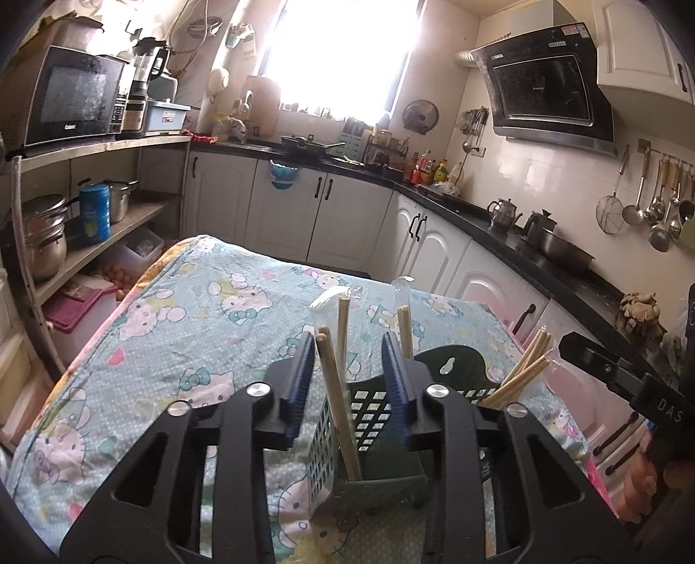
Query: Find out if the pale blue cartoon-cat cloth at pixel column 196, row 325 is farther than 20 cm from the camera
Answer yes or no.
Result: yes
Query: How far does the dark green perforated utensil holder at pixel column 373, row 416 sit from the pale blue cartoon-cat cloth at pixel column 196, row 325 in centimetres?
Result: 27 cm
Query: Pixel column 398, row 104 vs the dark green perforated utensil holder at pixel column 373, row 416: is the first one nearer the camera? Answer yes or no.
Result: no
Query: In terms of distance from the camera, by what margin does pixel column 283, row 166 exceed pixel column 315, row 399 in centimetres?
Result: 99 cm
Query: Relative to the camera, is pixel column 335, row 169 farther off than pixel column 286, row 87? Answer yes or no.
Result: no
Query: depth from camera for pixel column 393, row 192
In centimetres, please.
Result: 156 cm
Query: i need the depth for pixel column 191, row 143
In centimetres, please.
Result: 120 cm
